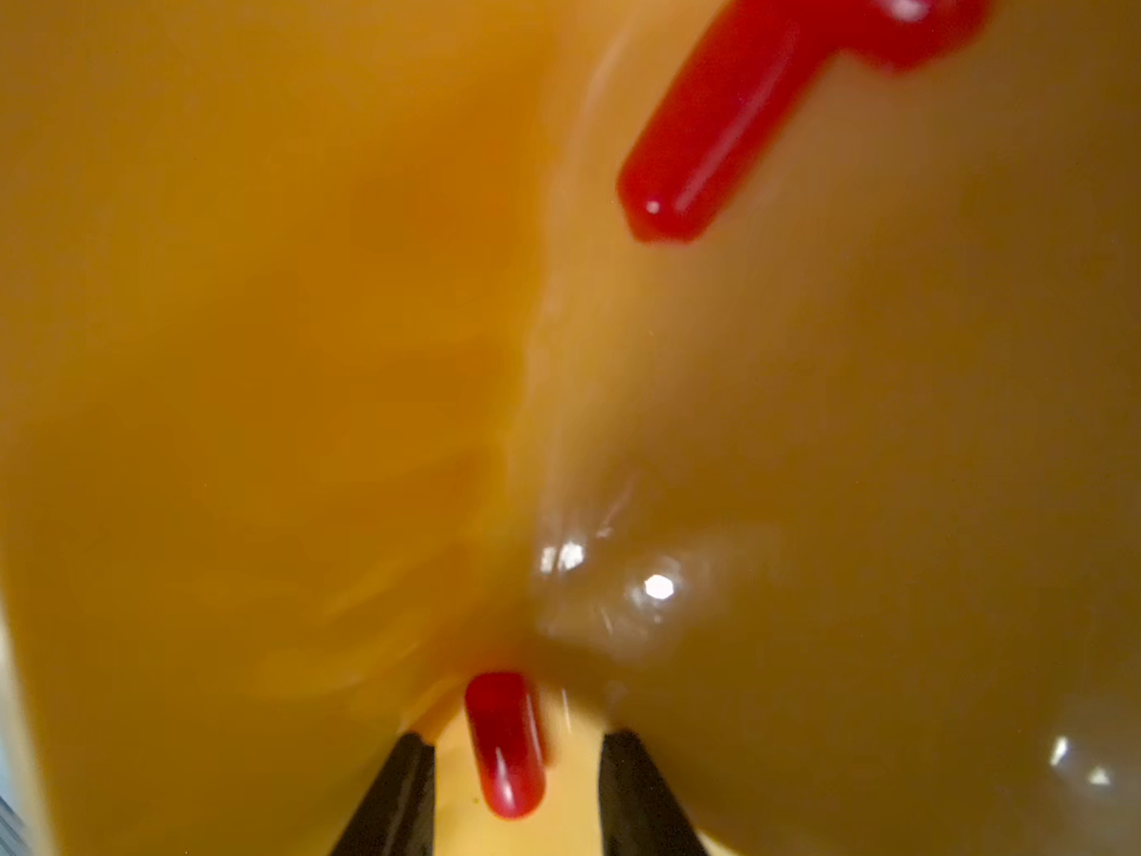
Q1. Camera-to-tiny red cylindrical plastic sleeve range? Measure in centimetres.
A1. 10 centimeters

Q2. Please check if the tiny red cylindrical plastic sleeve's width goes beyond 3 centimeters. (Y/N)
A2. N

